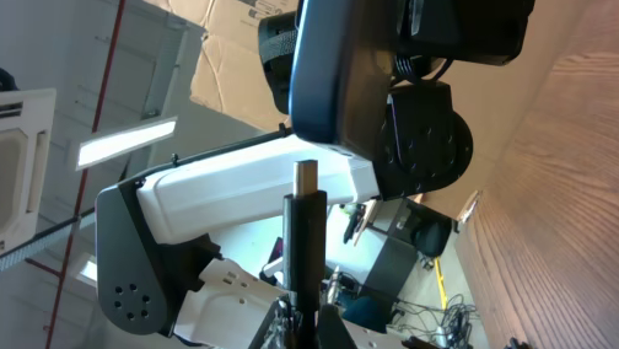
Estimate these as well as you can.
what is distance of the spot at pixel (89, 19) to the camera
The spot at pixel (89, 19) sits about 3.10 meters away.
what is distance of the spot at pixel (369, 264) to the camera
The spot at pixel (369, 264) sits about 3.96 meters away.
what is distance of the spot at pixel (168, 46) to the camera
The spot at pixel (168, 46) sits about 3.51 meters away.
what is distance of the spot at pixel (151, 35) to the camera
The spot at pixel (151, 35) sits about 3.40 meters away.
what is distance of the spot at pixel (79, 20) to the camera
The spot at pixel (79, 20) sits about 3.03 meters away.
